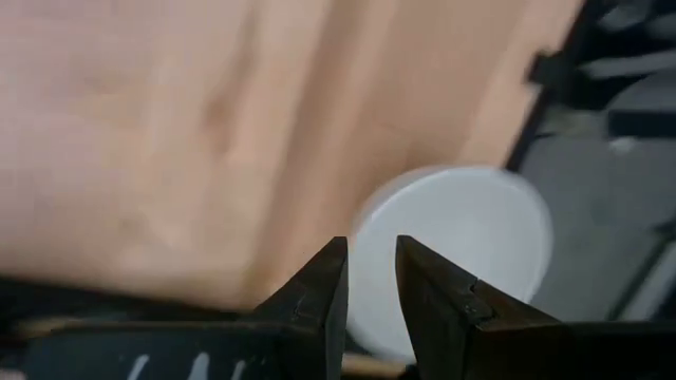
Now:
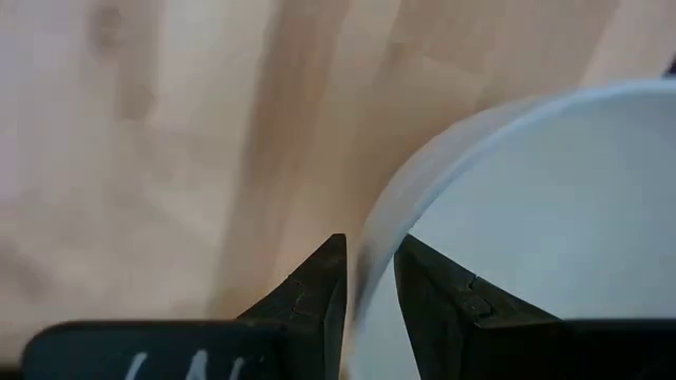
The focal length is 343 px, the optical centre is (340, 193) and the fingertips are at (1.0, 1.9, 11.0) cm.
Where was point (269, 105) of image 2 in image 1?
[293, 151]
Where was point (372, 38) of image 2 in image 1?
[350, 114]
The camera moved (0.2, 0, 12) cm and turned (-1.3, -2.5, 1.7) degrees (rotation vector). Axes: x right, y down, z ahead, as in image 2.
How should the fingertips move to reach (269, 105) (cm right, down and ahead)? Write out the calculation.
Same point in image 1: (293, 151)
Lens distortion: small
With the camera's turn undone = (293, 151) rotated by (1.3, 2.5, -1.7) degrees = (307, 145)
Shift in y = 145 - 105 = 40 px
Pixels from centre = 145 - 193 = -48 px
Depth = (focal length * move down - pixels from centre * move ahead) / shift = (343 * 0 - (-48) * 12) / 40 = (0 - (-576)) / 40 = 576 / 40 = 14.4 cm
Right of the camera = (x - centre x) * depth / focal length = (269 - 340) * 14.4 / 343 = -3.0 cm
Down from the camera = (y - centre y) * depth / focal length = (105 - 193) * 14.4 / 343 = -3.7 cm
Offset = (right, down, depth) - fingertips = (-3.0, -3.7, 14.4) - (1.0, 1.9, 11.0) = (-4.0, -5.6, 3.4) cm
If I closed now, would that point be between the fingertips? no
